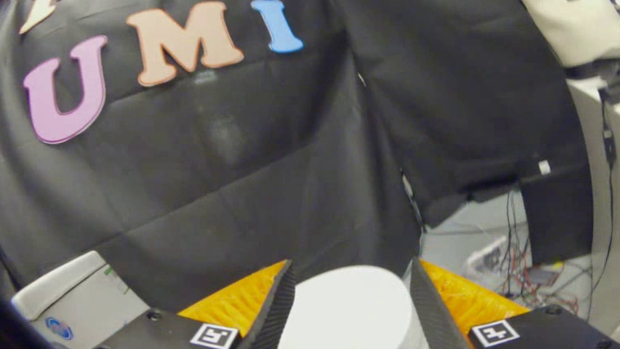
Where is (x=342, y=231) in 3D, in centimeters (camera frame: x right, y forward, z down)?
(11.9, 99.3, 25.1)

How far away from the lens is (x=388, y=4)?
926 mm

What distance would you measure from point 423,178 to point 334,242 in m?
0.549

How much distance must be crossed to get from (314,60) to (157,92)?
0.617 meters

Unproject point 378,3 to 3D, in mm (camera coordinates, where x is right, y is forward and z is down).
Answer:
(273, 945, -886)

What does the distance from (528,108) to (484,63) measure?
296 millimetres

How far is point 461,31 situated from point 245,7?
2.866 feet

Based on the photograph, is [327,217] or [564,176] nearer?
[564,176]

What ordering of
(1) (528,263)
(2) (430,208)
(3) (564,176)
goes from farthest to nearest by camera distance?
(2) (430,208), (1) (528,263), (3) (564,176)

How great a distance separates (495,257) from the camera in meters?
0.765

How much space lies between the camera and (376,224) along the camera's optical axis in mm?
1028

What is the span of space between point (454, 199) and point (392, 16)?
3.506 feet

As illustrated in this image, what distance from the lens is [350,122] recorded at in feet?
3.374

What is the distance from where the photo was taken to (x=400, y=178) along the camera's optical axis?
3.688 feet

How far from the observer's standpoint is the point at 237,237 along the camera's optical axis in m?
0.763

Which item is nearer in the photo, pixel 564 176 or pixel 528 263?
pixel 564 176

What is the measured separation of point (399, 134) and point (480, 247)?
0.672m

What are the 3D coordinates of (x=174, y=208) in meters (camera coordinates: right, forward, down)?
(-0.378, 0.668, 0.108)

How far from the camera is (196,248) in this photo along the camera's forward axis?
2.265 ft

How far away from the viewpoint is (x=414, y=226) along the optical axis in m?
1.169

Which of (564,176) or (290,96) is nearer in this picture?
(564,176)

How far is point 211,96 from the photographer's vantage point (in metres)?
0.735

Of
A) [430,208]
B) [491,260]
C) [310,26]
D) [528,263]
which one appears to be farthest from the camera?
[430,208]
